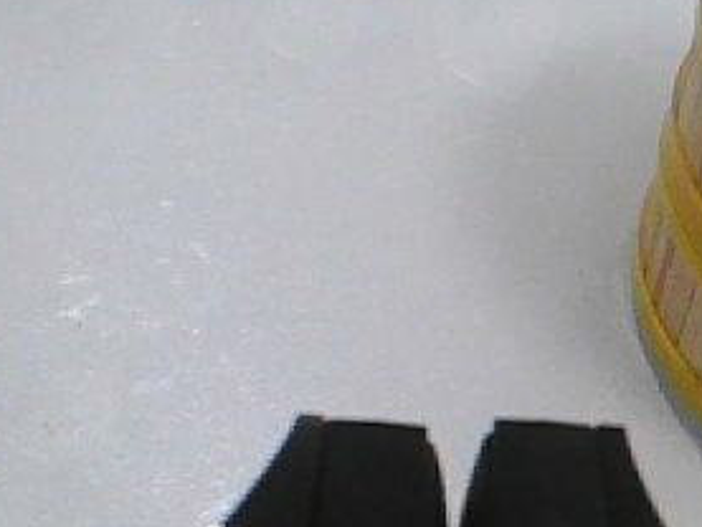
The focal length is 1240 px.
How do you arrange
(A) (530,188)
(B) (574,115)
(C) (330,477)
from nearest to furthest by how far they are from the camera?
(C) (330,477) → (A) (530,188) → (B) (574,115)

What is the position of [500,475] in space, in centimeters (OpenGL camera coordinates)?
(1.3, -1.8, -10.4)

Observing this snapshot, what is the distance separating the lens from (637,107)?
541 millimetres

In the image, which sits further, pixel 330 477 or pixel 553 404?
pixel 553 404

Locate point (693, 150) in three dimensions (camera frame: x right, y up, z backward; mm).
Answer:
(110, 36, -392)

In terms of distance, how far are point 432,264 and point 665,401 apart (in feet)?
0.335

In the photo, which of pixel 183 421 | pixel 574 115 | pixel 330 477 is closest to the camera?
pixel 330 477

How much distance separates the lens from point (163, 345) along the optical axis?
441mm

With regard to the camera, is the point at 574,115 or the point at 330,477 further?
the point at 574,115

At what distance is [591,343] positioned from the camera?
0.447 metres

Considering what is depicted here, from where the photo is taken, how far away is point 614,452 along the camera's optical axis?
0.352 feet

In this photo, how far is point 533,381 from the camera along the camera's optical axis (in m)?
0.435

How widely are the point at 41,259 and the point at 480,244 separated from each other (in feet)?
0.536

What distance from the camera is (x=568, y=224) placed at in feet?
1.605

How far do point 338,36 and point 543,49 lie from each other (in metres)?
0.095

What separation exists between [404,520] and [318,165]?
417 millimetres

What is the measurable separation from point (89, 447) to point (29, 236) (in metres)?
0.101

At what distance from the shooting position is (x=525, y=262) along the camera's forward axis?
47.5 centimetres

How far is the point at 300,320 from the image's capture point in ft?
1.481

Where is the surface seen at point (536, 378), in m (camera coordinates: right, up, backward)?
(0.065, -0.041, -0.436)

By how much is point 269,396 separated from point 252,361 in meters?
0.017

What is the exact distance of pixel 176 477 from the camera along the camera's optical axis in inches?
15.92

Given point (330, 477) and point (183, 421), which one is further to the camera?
point (183, 421)
